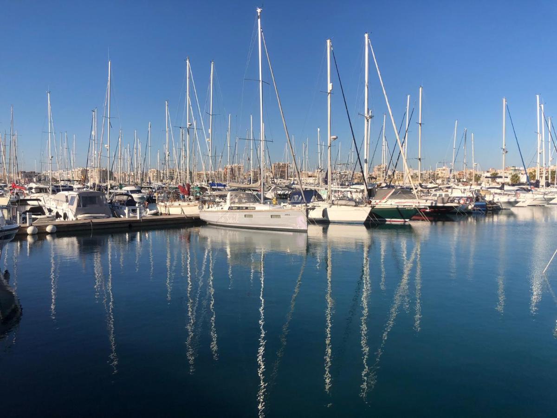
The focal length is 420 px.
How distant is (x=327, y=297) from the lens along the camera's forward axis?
41.5ft

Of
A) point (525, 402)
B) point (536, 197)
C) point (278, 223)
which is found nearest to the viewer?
point (525, 402)

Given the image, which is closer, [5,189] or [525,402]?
[525,402]

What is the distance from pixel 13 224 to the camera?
607 inches

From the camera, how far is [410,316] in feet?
36.0

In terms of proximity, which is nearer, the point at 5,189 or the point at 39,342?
the point at 39,342

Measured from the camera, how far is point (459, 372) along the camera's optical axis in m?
7.84

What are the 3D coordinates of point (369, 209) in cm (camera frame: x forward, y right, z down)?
(3288, 704, 5)

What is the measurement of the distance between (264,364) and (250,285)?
246 inches

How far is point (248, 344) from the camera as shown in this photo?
900cm

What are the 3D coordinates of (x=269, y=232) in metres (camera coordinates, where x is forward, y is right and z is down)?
(28.98, -0.59, 1.60)

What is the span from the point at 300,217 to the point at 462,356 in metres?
20.1

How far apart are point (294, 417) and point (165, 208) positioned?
108 ft

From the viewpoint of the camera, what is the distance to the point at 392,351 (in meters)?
8.68

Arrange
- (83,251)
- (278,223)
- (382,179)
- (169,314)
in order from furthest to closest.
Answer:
(382,179)
(278,223)
(83,251)
(169,314)

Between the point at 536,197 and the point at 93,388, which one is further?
the point at 536,197

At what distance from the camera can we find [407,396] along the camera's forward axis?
700 cm

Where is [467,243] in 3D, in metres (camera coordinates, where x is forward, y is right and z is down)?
(24.12, 10.75, 1.97)

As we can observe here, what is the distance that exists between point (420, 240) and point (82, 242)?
19739 mm

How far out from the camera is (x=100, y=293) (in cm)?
1313

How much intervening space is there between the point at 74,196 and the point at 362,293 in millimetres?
25285

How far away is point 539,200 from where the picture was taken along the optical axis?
181ft

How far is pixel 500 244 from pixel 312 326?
1810 cm
